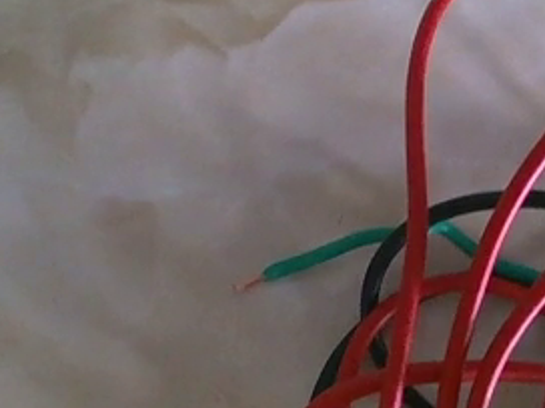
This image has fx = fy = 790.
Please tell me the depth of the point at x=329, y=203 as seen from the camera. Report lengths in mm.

154 mm

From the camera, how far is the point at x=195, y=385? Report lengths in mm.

146 mm

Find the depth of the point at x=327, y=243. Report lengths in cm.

15.2 cm

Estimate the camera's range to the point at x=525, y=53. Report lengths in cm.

16.4 cm

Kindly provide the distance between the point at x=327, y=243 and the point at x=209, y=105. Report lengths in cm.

3.5 cm

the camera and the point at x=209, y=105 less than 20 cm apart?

yes

